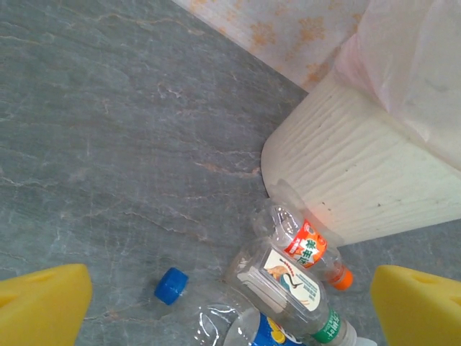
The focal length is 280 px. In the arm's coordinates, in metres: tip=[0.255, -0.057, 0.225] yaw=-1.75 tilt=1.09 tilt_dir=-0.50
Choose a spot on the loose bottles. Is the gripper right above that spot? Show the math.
Loose bottles: at (288, 282)
Where the gripper would land: (108, 320)
Gap right in the picture ≈ 0.163 m
Gap up in the picture ≈ 0.039 m
Picture right, in the arm's axes = (cos(yaw), sin(yaw)) = (cos(-1.75), sin(-1.75)) = (-0.178, -0.984)
Picture up, in the arm's axes = (-sin(yaw), cos(yaw)) = (0.984, -0.178)
Move = gap right · picture right + gap up · picture up = 0.163 · (-0.178, -0.984) + 0.039 · (0.984, -0.178) = (0.009, -0.167) m
New position = tip + move = (0.255, -0.057) + (0.009, -0.167) = (0.264, -0.224) m
Distance to move = √(0.009² + (-0.167)²) = 0.167 m
Lined up (within 0.02 m)? 0.167 ≥ 0.02, so no
